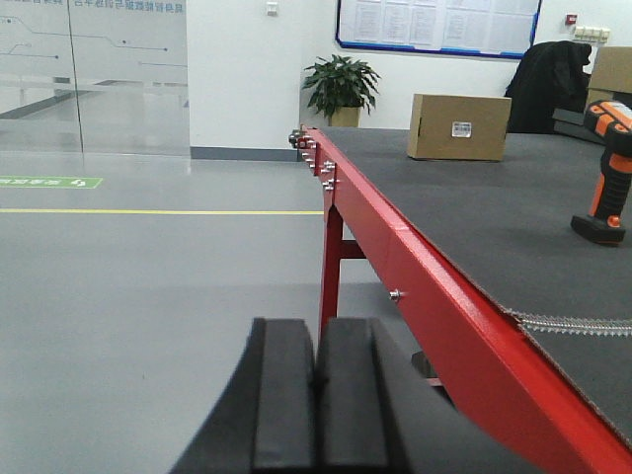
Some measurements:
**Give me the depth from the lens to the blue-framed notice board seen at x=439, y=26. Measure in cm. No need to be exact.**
452 centimetres

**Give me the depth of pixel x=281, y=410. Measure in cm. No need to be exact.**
9 centimetres

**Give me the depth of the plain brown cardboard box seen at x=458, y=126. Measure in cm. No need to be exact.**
107 centimetres

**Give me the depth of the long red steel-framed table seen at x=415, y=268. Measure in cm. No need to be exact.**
62 centimetres

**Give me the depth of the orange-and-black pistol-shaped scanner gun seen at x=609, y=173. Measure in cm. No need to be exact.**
67 centimetres

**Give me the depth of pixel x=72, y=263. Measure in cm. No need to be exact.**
222 centimetres

